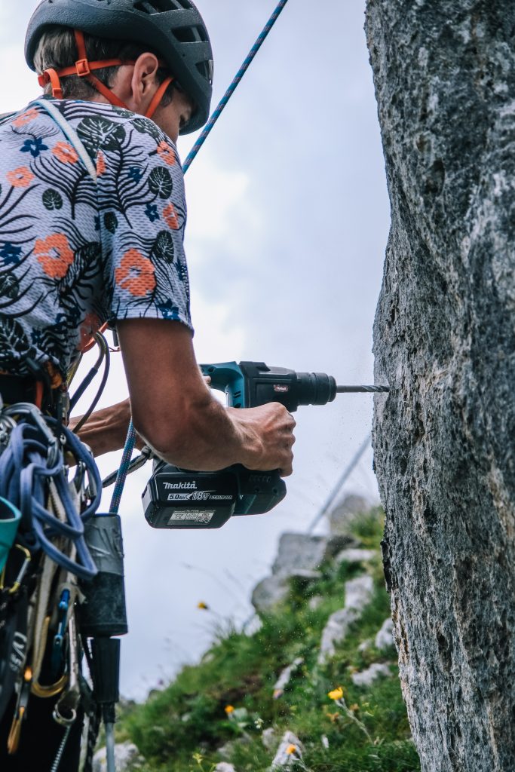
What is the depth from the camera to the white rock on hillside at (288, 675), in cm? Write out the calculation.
Edge pixels: (299, 657), (273, 698)
True span parallel to the image plane ≈ 37.0 cm
Apparent span = sqrt((299 - 273)^2 + (698 - 657)^2) = 49 px
Focal length ≈ 850 px
Depth = focal length * true span / apparent span = 850 * 37.0 / 49 = 641.8 cm
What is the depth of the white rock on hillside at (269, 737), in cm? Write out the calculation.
Edge pixels: (270, 727), (270, 749)
True span parallel to the image plane ≈ 14.4 cm
Apparent span = 749 - 727 = 22 px
Depth = focal length * true span / apparent span = 850 * 14.4 / 22 = 556.4 cm
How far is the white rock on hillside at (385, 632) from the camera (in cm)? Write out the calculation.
Edge pixels: (385, 619), (385, 650)
True span parallel to the image plane ≈ 21.8 cm
Apparent span = 650 - 619 = 31 px
Depth = focal length * true span / apparent span = 850 * 21.8 / 31 = 597.7 cm
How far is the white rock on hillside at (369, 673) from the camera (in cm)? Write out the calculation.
Edge pixels: (353, 683), (389, 666)
True span parallel to the image plane ≈ 26.3 cm
Apparent span = sqrt((389 - 353)^2 + (683 - 666)^2) = 40 px
Depth = focal length * true span / apparent span = 850 * 26.3 / 40 = 558.9 cm
